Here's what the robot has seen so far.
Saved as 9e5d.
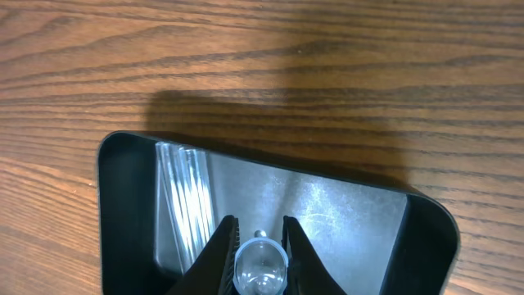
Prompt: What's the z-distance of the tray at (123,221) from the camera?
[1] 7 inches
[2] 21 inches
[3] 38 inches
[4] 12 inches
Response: 1

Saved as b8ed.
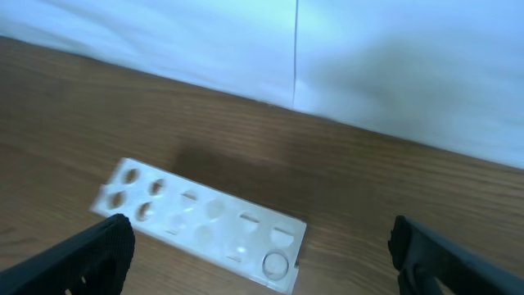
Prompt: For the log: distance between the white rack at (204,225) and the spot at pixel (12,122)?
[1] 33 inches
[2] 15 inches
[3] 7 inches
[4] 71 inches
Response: 2

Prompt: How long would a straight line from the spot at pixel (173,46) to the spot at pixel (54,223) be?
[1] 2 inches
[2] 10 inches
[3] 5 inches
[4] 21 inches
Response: 2

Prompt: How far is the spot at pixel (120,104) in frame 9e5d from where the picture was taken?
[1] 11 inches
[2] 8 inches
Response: 2

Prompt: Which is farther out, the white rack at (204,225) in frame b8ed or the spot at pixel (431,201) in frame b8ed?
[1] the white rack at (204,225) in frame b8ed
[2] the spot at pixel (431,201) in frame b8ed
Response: 2

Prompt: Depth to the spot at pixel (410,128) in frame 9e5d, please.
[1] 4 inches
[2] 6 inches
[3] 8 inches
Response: 2

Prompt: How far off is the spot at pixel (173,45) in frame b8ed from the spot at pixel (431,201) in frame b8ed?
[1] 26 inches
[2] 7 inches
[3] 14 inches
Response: 3

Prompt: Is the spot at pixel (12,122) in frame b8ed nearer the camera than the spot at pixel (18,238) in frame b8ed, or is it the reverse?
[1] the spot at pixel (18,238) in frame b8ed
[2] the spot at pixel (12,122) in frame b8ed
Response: 1

